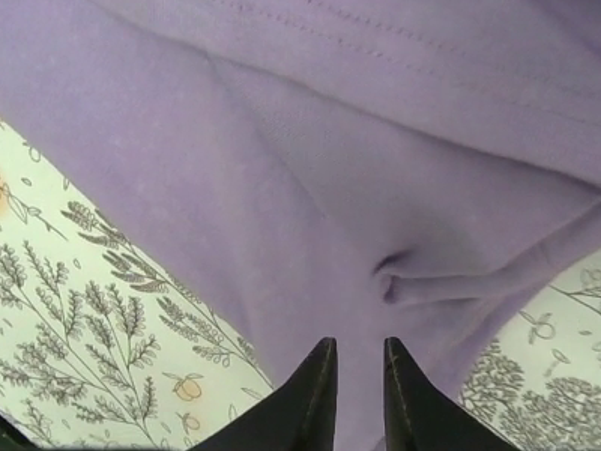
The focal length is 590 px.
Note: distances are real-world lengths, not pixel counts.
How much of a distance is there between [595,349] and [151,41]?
0.171 meters

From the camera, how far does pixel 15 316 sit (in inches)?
10.81

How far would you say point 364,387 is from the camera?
8.22 inches

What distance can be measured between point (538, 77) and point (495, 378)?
0.109 meters

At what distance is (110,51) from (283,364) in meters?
0.121

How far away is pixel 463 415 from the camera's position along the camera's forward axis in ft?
0.295

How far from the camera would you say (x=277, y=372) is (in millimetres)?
220

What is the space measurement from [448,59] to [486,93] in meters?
0.011

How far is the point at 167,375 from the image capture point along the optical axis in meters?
0.255

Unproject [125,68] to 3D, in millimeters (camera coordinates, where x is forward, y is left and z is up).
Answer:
(201, 56, 50)

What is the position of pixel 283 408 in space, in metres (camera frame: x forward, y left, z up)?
(0.096, 0.003, -0.030)

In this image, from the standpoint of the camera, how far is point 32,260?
10.06 inches

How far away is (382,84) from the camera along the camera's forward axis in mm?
138

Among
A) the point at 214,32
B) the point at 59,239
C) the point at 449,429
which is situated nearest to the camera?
the point at 449,429

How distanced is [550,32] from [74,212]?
18.1cm

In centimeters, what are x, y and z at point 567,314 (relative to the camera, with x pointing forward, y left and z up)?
(17.6, -8.4, -2.8)

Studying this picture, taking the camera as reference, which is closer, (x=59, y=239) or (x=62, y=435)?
(x=59, y=239)

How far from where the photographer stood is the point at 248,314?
219mm

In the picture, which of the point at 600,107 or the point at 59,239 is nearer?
the point at 600,107

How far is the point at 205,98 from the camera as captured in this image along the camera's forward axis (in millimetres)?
195

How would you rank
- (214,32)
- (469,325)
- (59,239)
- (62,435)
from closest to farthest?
(214,32) → (469,325) → (59,239) → (62,435)

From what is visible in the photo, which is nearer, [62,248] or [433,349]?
[433,349]

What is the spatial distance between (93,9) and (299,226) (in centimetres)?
9.3
